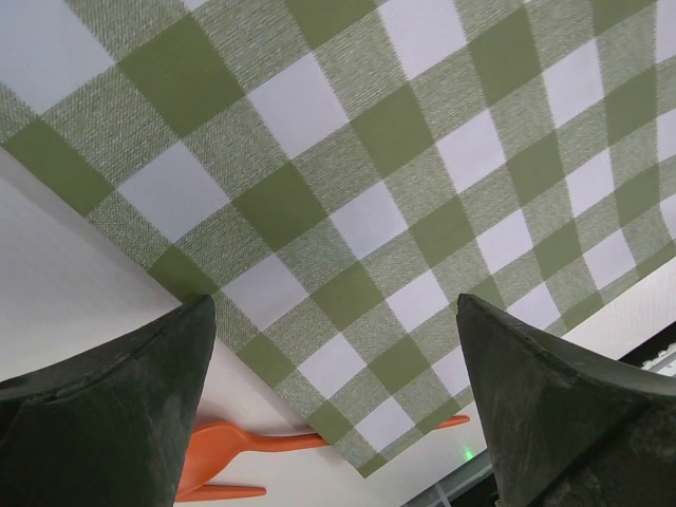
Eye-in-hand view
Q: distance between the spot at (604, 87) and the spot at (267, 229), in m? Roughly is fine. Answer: Best guess: 0.15 m.
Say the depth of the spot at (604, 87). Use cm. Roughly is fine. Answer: The camera is 16 cm from the spot at (604, 87).
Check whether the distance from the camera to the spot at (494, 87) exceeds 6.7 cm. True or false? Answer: True.
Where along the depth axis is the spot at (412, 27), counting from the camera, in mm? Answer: I'd estimate 131 mm.
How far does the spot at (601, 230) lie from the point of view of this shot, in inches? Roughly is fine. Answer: Somewhere near 8 in.
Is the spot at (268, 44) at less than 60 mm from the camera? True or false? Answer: False.
